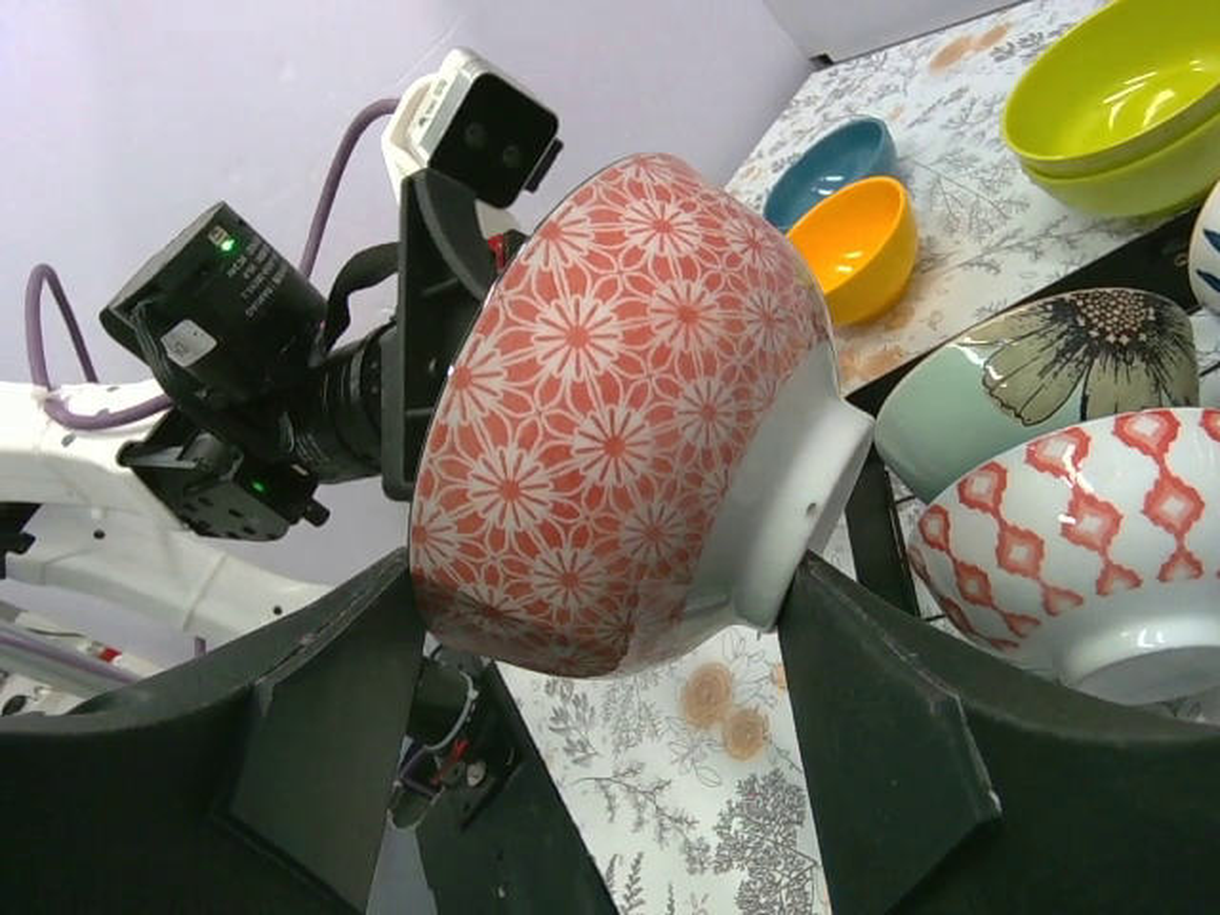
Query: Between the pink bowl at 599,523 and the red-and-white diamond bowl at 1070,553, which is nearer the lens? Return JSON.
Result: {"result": "pink bowl"}
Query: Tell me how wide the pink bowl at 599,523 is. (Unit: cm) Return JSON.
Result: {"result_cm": 6.8}
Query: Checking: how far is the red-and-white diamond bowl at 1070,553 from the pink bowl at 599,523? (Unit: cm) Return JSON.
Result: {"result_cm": 16.5}
